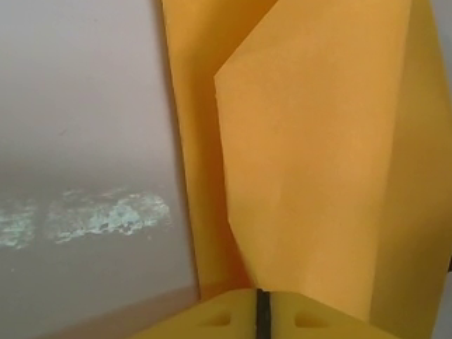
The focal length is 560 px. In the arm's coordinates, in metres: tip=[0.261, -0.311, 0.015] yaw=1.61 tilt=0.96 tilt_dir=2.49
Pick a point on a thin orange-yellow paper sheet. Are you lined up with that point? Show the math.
Thin orange-yellow paper sheet: pixel (319, 135)
Going straight down, the gripper lands at: (231, 315)
Gap right in the picture ≈ 0.014 m
Gap up in the picture ≈ 0.034 m
Picture right, in the arm's axes = (cos(yaw), sin(yaw)) = (cos(1.61), sin(1.61)) = (-0.039, 0.999)
Picture up, in the arm's axes = (-sin(yaw), cos(yaw)) = (-0.999, -0.039)
Move = gap right × picture right + gap up × picture up = 0.014 × (-0.039, 0.999) + 0.034 × (-0.999, -0.039) = (-0.035, 0.013) m
Goal = tip + move = (0.261, -0.311) + (-0.035, 0.013) = (0.226, -0.298) m
Length of the move = √((-0.035)² + 0.013²) = 0.037 m
Lined up (within 0.02 m)? 0.037 ≥ 0.02, so no
